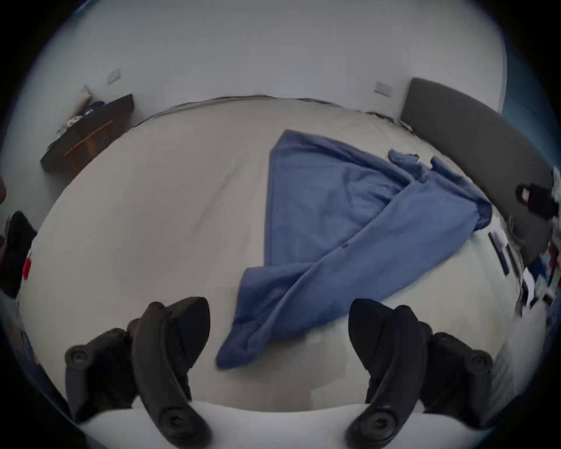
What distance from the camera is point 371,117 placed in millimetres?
855

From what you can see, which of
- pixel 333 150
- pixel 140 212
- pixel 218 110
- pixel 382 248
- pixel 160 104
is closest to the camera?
pixel 382 248

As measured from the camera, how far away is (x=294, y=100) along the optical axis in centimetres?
91.5

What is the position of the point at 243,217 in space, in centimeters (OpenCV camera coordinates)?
(-4.7, -1.0, 20.3)

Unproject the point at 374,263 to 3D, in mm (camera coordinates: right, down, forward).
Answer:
(99, 41, 155)

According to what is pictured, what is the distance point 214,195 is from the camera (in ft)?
0.74

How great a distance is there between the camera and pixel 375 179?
10.91 inches

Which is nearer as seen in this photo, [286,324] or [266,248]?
[286,324]

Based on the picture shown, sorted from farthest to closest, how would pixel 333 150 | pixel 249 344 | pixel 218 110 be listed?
pixel 218 110 > pixel 333 150 > pixel 249 344

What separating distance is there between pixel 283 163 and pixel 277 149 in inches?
2.32

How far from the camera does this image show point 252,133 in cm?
39.9

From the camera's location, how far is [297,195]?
229 mm

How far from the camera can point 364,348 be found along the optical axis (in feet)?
0.21

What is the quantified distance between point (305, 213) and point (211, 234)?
0.12 meters

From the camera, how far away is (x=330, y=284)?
140 millimetres

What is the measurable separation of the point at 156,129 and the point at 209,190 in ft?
1.88

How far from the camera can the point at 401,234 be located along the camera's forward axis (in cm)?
18.7

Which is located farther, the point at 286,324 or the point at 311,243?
the point at 311,243

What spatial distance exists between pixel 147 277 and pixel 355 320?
0.20 m

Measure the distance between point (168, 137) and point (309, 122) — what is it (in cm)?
47.5

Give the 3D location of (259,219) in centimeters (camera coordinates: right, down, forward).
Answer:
(-2.7, -0.7, 20.2)

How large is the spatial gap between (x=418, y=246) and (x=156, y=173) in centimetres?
46.7

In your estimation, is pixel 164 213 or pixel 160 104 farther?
pixel 160 104
